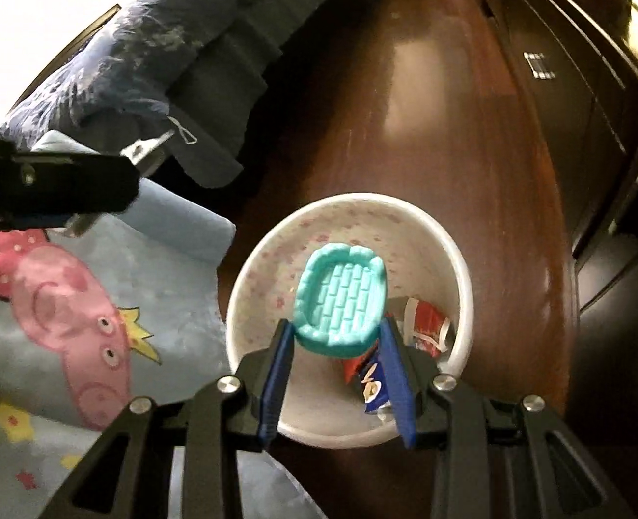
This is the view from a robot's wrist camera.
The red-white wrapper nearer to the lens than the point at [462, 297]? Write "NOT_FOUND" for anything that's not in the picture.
no
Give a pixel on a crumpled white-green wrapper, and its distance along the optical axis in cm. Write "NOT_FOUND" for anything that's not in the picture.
NOT_FOUND
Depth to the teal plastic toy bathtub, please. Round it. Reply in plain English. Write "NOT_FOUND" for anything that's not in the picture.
Somewhere near 13 cm.
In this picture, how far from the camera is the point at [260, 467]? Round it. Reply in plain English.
I'd estimate 25 cm.
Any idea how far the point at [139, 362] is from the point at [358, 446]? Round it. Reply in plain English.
19 cm or so.
